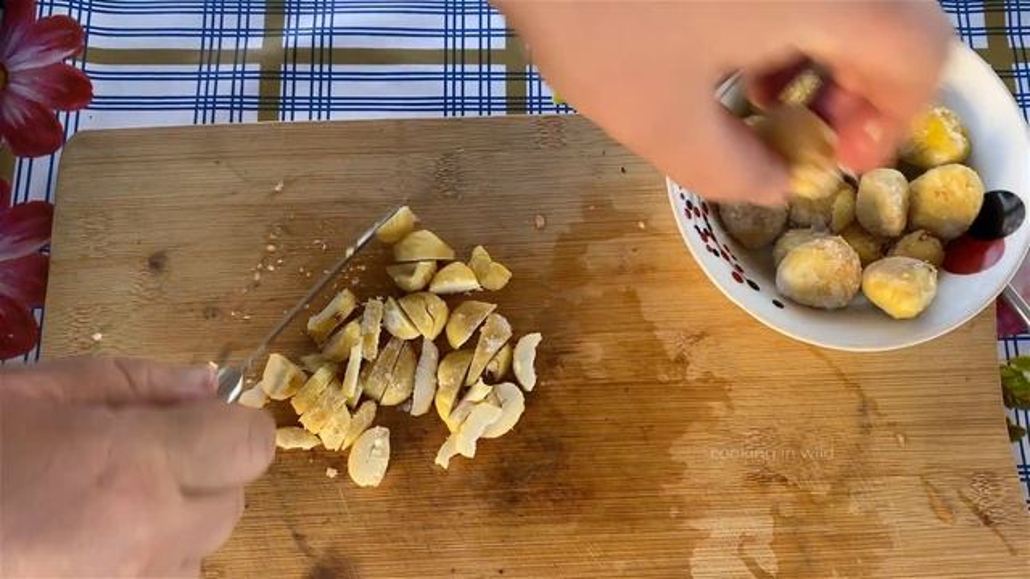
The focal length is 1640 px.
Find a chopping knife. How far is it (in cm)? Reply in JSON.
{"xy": [243, 369], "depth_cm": 68.6}
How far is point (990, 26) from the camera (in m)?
0.813
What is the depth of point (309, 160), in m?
0.720
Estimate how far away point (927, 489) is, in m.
0.672
